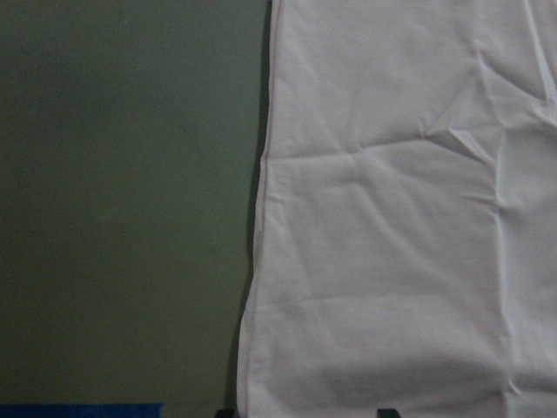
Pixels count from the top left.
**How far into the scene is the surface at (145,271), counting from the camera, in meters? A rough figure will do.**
about 0.16 m

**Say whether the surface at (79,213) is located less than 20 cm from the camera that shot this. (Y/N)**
Y

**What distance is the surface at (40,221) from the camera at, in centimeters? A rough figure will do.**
about 16 cm

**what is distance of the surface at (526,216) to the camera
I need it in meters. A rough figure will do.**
about 0.18 m

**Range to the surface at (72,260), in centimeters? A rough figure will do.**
about 16 cm

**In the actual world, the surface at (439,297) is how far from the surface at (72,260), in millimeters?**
about 151 mm

